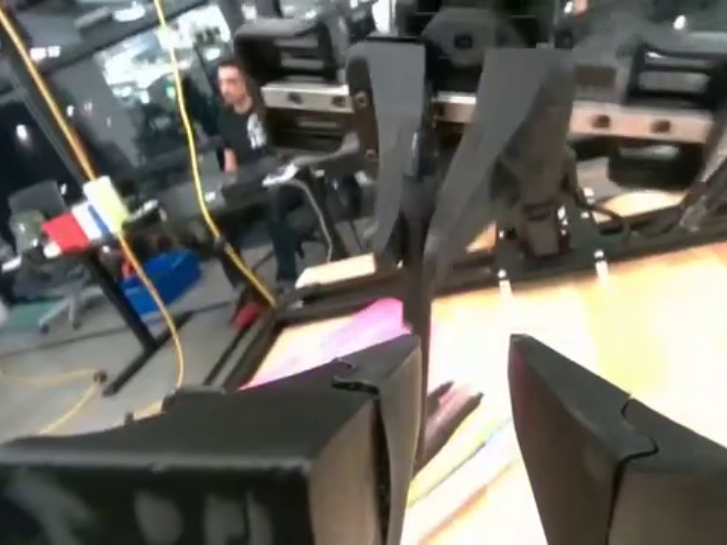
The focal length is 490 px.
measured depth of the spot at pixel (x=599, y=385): 3 in
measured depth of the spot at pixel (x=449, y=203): 6 in
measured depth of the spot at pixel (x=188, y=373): 99 in
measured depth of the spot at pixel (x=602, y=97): 7 in
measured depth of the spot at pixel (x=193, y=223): 78 in
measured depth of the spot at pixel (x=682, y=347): 15 in
